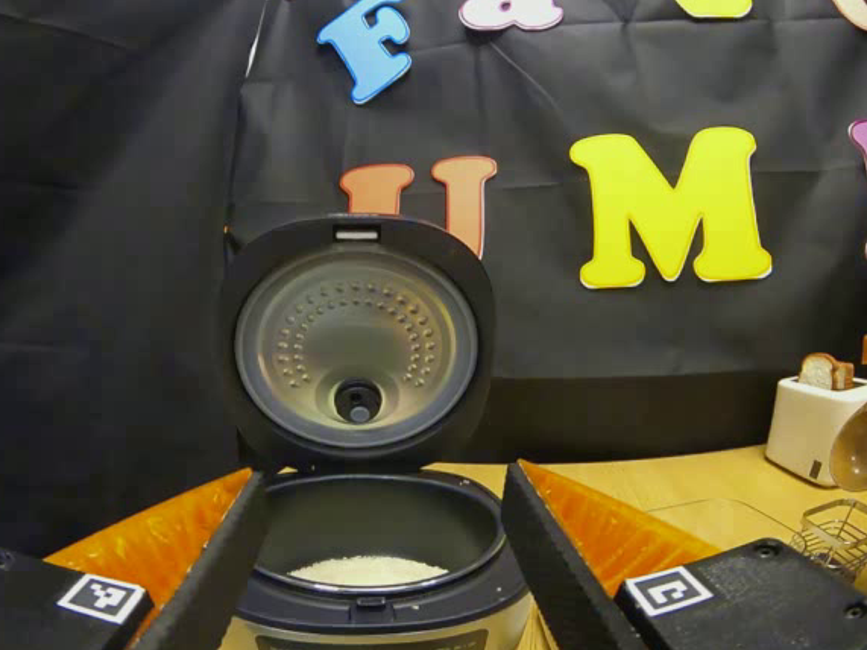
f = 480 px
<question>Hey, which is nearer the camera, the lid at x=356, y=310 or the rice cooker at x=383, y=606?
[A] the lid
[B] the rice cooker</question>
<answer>[B] the rice cooker</answer>
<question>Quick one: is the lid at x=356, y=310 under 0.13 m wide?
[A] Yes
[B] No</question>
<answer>[B] No</answer>
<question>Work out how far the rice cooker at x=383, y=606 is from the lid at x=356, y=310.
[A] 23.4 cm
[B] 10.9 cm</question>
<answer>[A] 23.4 cm</answer>
